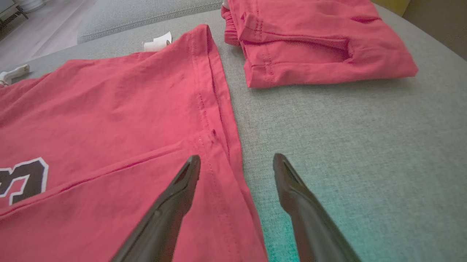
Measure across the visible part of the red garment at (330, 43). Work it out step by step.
True span ≈ 13.7 cm
Opposite edges: (240, 43), (403, 43)
Span in the image = 403 − 240 = 163 px
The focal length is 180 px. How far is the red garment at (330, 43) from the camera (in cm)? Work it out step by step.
Depth = focal length × true span / span in the image = 180 × 13.7 / 163 = 15.1 cm
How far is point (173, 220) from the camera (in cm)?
7.1
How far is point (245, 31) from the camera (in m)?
0.15
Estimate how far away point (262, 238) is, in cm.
10.1
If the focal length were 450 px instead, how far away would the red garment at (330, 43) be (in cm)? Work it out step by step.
Depth = focal length × true span / span in the image = 450 × 13.7 / 163 = 37.8 cm
